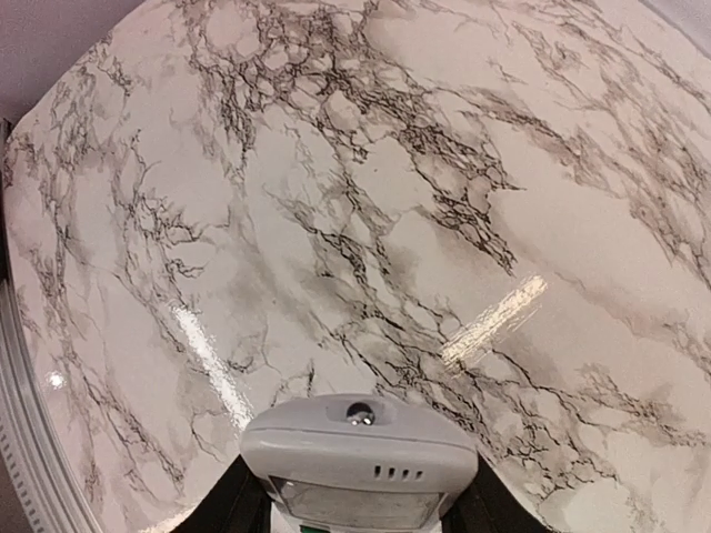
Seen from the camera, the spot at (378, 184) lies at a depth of 248 mm.
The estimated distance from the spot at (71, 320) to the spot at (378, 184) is 287 mm.
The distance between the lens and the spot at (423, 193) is 240 mm.
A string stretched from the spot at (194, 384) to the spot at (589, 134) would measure 328 mm.
